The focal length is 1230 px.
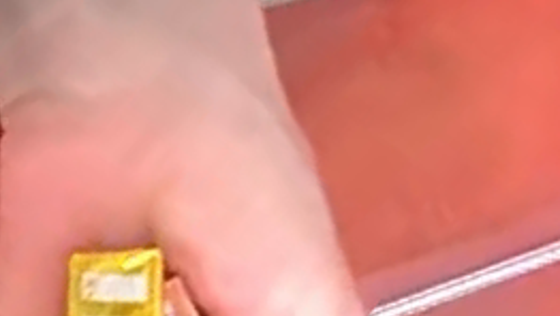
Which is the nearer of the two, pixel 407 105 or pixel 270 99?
pixel 270 99

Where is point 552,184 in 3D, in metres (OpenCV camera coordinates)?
(0.070, 0.007, 0.314)

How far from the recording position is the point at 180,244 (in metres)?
0.223

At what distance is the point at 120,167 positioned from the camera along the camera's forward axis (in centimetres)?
22.5

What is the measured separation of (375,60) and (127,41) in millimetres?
110

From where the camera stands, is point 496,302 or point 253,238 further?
point 496,302

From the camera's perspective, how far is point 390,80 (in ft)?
1.058

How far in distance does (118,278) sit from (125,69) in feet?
0.127

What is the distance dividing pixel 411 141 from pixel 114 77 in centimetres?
11.4

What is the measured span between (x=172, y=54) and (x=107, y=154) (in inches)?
0.85

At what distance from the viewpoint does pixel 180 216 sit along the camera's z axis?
0.732 feet

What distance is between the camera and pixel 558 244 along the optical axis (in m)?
0.310

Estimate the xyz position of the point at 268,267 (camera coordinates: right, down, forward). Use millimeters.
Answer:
(-2, 20, 221)

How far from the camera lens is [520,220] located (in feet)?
1.019

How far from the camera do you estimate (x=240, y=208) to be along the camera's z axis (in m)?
0.223

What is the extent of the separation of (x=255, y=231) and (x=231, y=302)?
1.3 centimetres

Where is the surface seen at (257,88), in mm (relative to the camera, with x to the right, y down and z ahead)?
(-4, -13, 227)

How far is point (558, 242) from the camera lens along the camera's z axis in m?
0.310

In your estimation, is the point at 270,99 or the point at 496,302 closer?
the point at 270,99

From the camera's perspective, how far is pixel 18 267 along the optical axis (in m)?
0.238

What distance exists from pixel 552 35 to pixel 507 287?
70 millimetres
